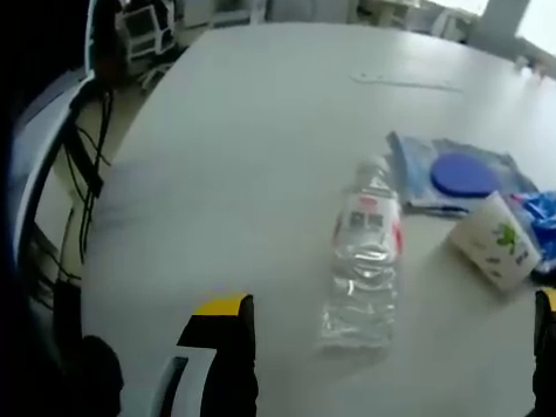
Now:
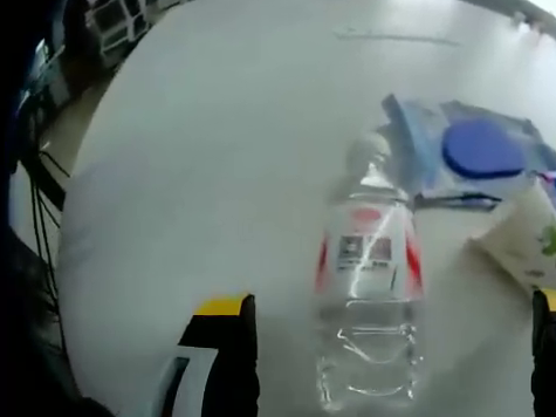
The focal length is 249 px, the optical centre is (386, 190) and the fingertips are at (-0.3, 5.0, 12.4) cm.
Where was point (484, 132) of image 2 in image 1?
[465, 163]
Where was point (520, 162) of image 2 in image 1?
[495, 186]
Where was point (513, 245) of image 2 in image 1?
[474, 236]
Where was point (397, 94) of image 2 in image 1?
[398, 131]
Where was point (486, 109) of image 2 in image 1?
[471, 145]
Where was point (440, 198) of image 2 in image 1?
[425, 207]
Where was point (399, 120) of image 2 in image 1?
[398, 151]
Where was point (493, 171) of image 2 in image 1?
[470, 192]
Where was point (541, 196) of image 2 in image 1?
[498, 203]
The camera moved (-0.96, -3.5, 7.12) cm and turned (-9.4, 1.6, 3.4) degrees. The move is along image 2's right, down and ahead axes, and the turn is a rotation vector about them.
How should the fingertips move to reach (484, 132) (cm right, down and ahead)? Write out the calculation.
In image 1: (465, 163)
Lens distortion: too large to triangulate
Depth ≈ 25.8 cm
Right of the camera ≈ 10.9 cm
Down from the camera ≈ -6.5 cm
Offset = (right, down, depth) − fingertips = (10.9, -6.5, 25.8) − (-0.3, 5.0, 12.4) = (11.2, -11.5, 13.4) cm
Between the fingers? no
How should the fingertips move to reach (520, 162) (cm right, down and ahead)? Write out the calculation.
In image 1: (495, 186)
Lens distortion: too large to triangulate
Depth ≈ 25.1 cm
Right of the camera ≈ 15.1 cm
Down from the camera ≈ -3.2 cm
Offset = (right, down, depth) − fingertips = (15.1, -3.2, 25.1) − (-0.3, 5.0, 12.4) = (15.4, -8.2, 12.7) cm
Between the fingers? no
